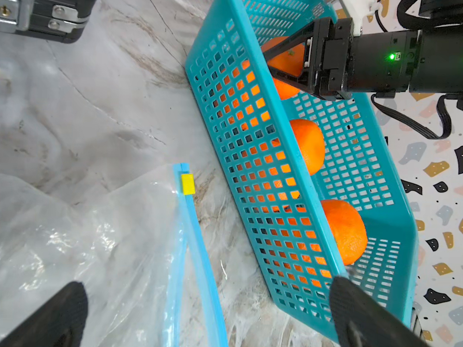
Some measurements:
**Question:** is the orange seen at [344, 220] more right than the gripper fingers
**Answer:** yes

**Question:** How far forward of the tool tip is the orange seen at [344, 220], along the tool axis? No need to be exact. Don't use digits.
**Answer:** sixteen centimetres

